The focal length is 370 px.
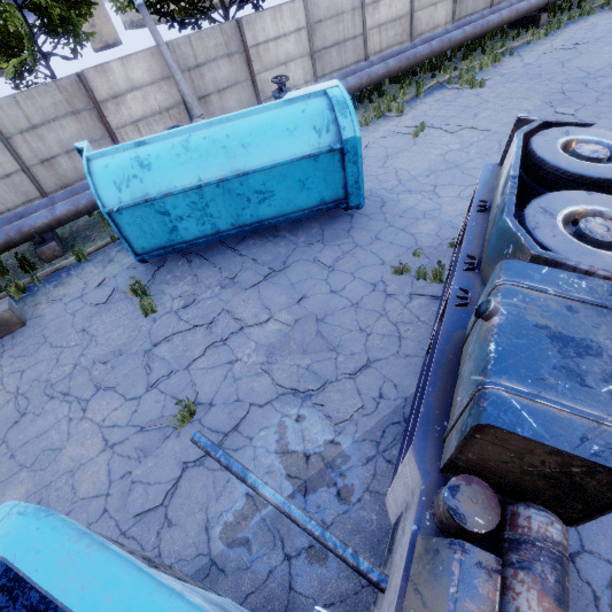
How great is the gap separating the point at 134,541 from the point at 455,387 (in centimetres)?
452

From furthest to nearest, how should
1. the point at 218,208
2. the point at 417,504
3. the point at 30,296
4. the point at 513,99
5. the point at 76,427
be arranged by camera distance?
the point at 513,99
the point at 30,296
the point at 218,208
the point at 76,427
the point at 417,504

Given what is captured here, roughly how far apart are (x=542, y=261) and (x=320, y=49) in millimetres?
15995

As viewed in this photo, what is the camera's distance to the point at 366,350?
20.5ft

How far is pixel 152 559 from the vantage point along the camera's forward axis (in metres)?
3.16

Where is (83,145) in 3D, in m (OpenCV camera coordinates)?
(-5.06, -3.65, 8.11)

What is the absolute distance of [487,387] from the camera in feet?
6.80

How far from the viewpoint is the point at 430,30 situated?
1792 centimetres

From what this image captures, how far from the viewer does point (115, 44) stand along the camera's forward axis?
55.9 meters

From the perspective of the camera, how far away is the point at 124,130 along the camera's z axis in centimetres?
1250

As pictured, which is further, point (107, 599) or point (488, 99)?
point (488, 99)

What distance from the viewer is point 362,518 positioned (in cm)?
450

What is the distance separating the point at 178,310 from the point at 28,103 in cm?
870

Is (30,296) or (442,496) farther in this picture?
(30,296)

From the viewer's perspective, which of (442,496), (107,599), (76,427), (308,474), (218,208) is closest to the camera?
(107,599)

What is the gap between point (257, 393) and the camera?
602cm

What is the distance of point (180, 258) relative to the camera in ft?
29.9

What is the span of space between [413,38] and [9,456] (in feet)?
71.3

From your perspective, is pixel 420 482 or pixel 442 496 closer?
pixel 442 496

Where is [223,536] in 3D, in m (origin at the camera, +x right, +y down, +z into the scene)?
(-1.04, 2.88, 4.61)

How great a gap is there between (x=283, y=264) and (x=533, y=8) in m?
18.8

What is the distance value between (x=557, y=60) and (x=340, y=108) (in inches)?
494

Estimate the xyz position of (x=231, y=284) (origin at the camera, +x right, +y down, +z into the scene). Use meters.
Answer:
(-1.68, -0.50, 8.18)
